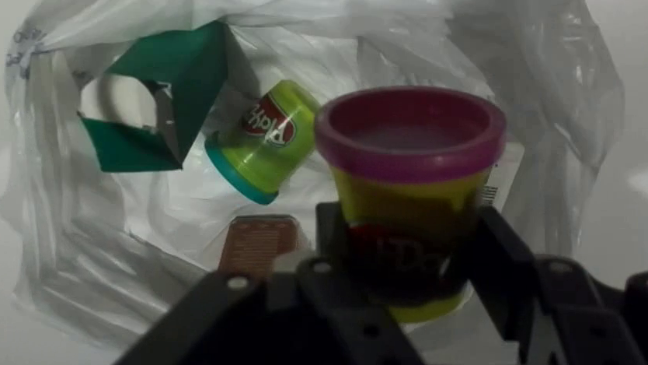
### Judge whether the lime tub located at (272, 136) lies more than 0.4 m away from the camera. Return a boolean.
False

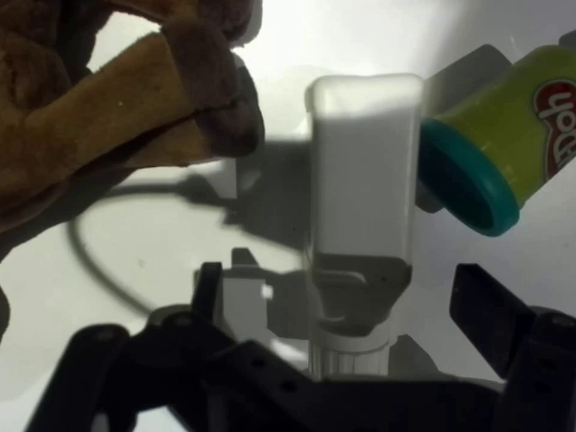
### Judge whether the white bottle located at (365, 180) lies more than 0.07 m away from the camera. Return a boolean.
True

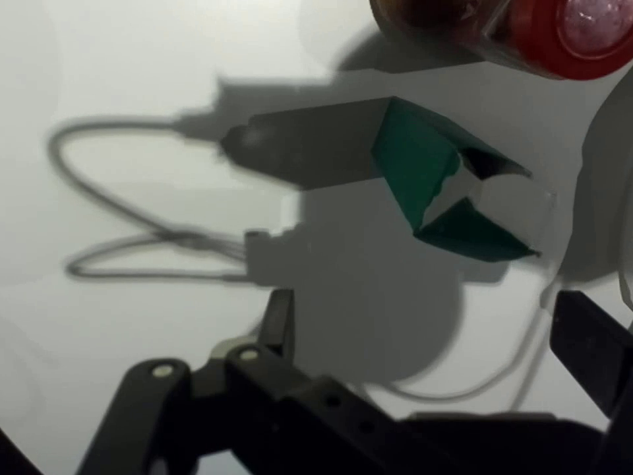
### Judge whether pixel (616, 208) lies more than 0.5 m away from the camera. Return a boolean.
False

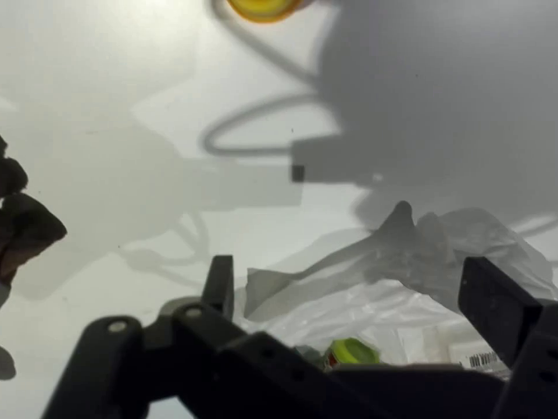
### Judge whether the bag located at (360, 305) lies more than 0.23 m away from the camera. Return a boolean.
True

